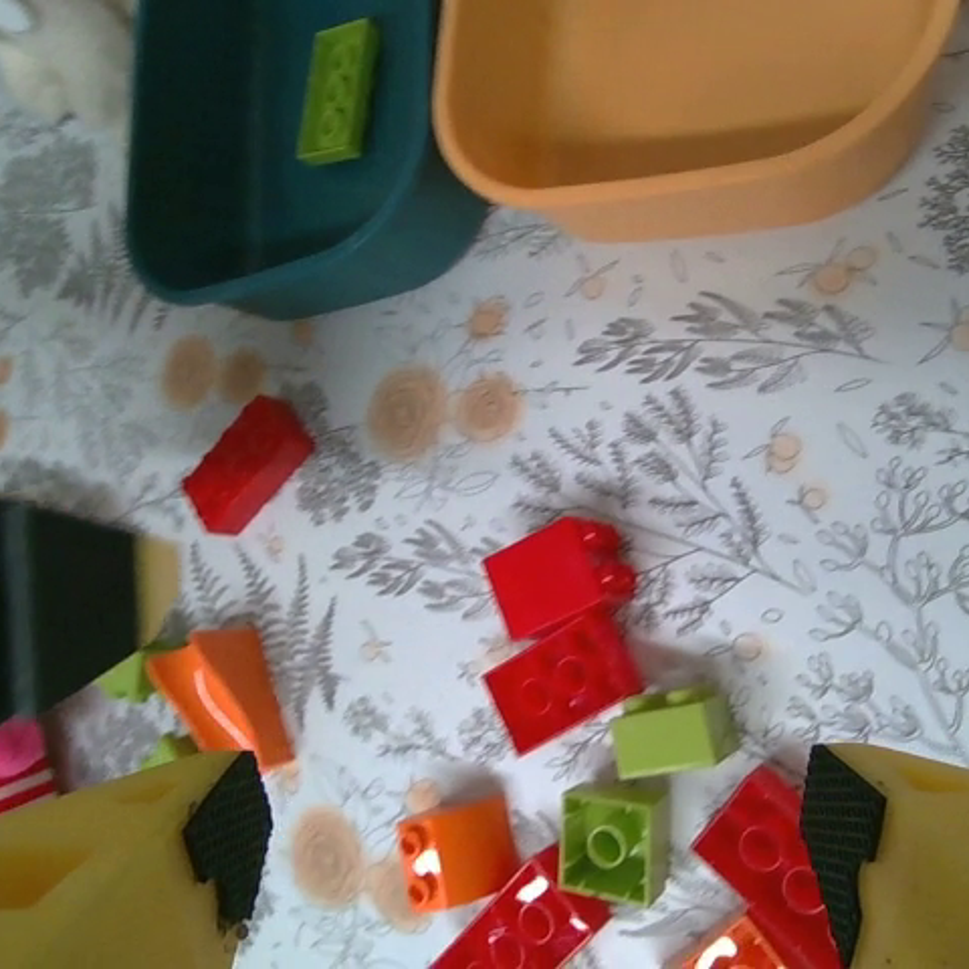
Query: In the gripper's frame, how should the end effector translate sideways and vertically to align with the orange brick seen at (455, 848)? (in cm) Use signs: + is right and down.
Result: [-2.6, 16.6]
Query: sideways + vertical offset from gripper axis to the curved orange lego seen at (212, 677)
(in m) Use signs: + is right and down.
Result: [-0.135, 0.147]
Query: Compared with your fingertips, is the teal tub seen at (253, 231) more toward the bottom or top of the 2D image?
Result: Top.
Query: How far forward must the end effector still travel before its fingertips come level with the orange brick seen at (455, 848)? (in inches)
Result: 5.1
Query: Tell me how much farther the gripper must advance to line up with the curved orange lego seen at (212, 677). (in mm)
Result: 203
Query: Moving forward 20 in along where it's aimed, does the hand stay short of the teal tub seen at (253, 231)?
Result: No.
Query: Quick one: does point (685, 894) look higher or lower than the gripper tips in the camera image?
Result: Lower.
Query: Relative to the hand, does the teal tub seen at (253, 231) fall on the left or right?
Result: left
